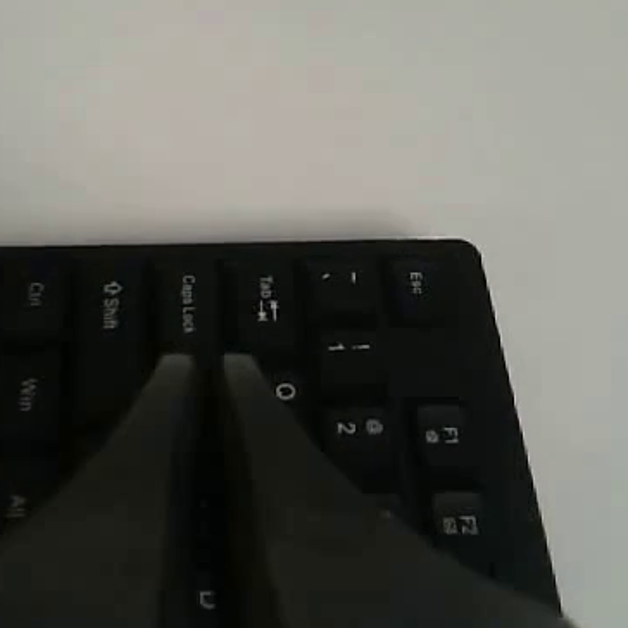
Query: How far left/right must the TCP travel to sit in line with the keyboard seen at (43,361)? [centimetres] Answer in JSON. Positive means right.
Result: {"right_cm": -3.5}
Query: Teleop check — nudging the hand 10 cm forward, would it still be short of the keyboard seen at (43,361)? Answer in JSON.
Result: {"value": false}
